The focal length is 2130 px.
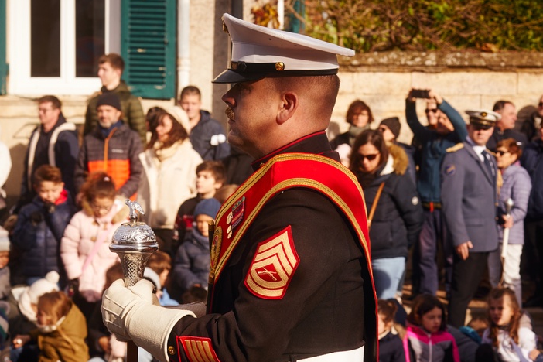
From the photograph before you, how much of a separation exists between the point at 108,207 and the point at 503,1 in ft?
36.7

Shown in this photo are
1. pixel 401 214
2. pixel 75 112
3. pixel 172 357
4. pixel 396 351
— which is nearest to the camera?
pixel 172 357

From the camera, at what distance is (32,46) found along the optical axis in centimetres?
2246

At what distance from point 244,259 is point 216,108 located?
15919mm

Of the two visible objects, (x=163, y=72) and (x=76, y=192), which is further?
(x=163, y=72)

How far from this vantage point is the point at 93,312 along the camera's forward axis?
15059 millimetres

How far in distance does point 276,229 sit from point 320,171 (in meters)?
0.33

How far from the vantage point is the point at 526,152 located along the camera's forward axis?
1912 centimetres

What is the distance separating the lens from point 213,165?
16184 mm

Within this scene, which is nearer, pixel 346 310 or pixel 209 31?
pixel 346 310

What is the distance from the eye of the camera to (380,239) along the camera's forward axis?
15868 mm

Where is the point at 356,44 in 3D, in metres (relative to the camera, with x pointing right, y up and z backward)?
(0.97, 1.55, -24.21)

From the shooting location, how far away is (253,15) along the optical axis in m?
21.6

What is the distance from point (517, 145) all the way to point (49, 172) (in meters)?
4.30

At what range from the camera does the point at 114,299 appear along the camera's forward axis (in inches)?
231

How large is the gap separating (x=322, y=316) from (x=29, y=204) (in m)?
11.4

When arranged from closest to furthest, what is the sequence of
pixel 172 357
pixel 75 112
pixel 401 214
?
pixel 172 357, pixel 401 214, pixel 75 112

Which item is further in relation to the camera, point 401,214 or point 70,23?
point 70,23

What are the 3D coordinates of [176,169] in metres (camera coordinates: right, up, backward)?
(-0.77, 0.10, -17.23)

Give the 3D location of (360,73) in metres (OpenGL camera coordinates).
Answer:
(0.86, 1.04, -20.55)

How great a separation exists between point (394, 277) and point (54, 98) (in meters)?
4.36

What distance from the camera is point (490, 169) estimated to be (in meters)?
16.8

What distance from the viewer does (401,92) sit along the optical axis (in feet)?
67.6
